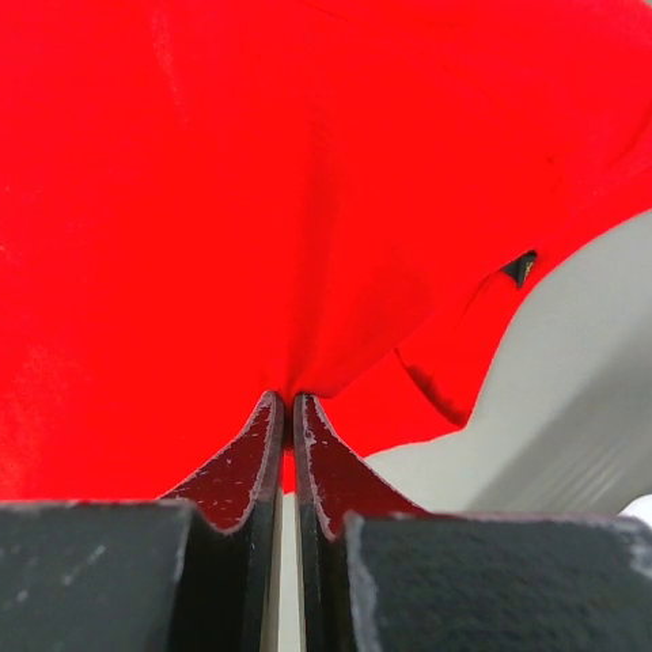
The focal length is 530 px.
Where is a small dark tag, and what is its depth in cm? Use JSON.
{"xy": [519, 268], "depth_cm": 24.4}
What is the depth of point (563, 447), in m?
0.270
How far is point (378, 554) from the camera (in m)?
0.032
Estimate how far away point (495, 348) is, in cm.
25.7
